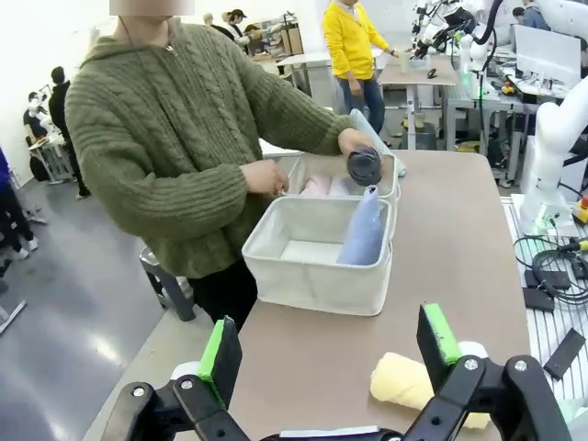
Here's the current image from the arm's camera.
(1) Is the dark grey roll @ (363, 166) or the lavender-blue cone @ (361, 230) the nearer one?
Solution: The lavender-blue cone is nearer.
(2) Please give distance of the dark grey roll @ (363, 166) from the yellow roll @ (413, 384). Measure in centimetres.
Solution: About 55.0 cm apart.
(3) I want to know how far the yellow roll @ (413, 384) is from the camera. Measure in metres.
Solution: About 0.445 m.
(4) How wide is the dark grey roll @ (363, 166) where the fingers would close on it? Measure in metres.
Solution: I'd put it at 0.091 m.
